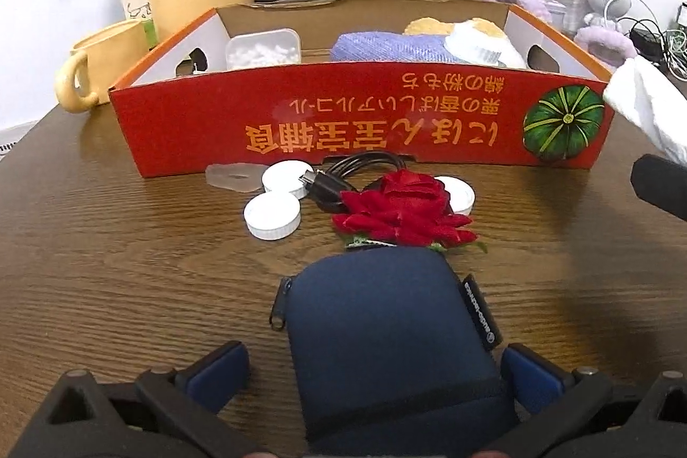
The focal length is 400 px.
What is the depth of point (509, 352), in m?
0.13
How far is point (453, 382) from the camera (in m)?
0.12
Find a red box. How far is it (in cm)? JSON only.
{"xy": [357, 125], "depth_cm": 22.1}
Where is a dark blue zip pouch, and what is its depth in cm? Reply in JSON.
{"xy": [387, 335], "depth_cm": 12.9}
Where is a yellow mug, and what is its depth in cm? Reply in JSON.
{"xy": [93, 65], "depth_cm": 31.1}
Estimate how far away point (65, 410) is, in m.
0.07
